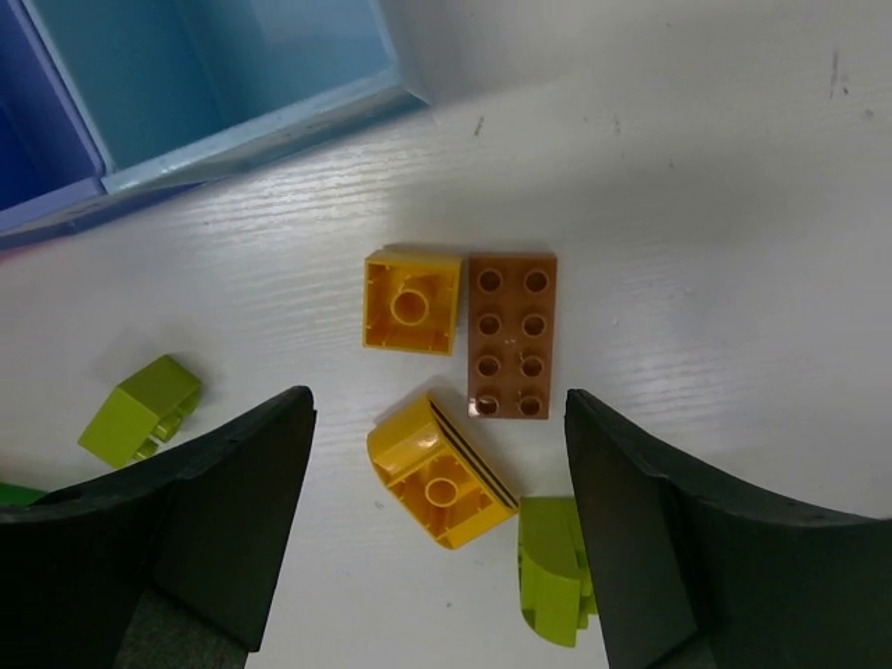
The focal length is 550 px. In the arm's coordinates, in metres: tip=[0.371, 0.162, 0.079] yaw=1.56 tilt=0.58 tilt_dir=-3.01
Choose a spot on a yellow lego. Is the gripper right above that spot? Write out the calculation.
Yellow lego: pixel (425, 463)
Going straight down, the gripper lands at: (453, 349)
Gap right in the picture ≈ -0.010 m
Gap up in the picture ≈ -0.046 m
Picture right, in the arm's axes = (cos(yaw), sin(yaw)) = (cos(1.56), sin(1.56)) = (0.011, 1.000)
Picture up, in the arm's axes = (-sin(yaw), cos(yaw)) = (-1.000, 0.011)
Move = gap right × picture right + gap up × picture up = -0.010 × (0.011, 1.000) + (-0.046) × (-1.000, 0.011) = (0.046, -0.011) m
New position = tip + move = (0.371, 0.162) + (0.046, -0.011) = (0.417, 0.151) m
Distance to move = √(0.046² + (-0.011)²) = 0.047 m
Lined up (within 0.02 m)? 0.047 ≥ 0.02, so no
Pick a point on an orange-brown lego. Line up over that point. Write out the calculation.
Orange-brown lego: pixel (512, 286)
Going straight down, the gripper lands at: (453, 349)
Gap right in the picture ≈ 0.020 m
Gap up in the picture ≈ 0.020 m
Picture right, in the arm's axes = (cos(yaw), sin(yaw)) = (cos(1.56), sin(1.56)) = (0.011, 1.000)
Picture up, in the arm's axes = (-sin(yaw), cos(yaw)) = (-1.000, 0.011)
Move = gap right × picture right + gap up × picture up = 0.020 × (0.011, 1.000) + 0.020 × (-1.000, 0.011) = (-0.020, 0.020) m
New position = tip + move = (0.371, 0.162) + (-0.020, 0.020) = (0.351, 0.182) m
Distance to move = √((-0.020)² + 0.020²) = 0.028 m
Lined up before moving (within 0.02 m)? 0.028 ≥ 0.02, so no
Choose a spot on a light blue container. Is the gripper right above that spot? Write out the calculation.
Light blue container: pixel (193, 91)
Going straight down, the gripper lands at: (453, 349)
Gap right in the picture ≈ -0.082 m
Gap up in the picture ≈ 0.083 m
Picture right, in the arm's axes = (cos(yaw), sin(yaw)) = (cos(1.56), sin(1.56)) = (0.011, 1.000)
Picture up, in the arm's axes = (-sin(yaw), cos(yaw)) = (-1.000, 0.011)
Move = gap right × picture right + gap up × picture up = -0.082 × (0.011, 1.000) + 0.083 × (-1.000, 0.011) = (-0.084, -0.081) m
New position = tip + move = (0.371, 0.162) + (-0.084, -0.081) = (0.287, 0.081) m
Distance to move = √((-0.084)² + (-0.081)²) = 0.117 m
Lined up (within 0.02 m)? 0.117 ≥ 0.02, so no
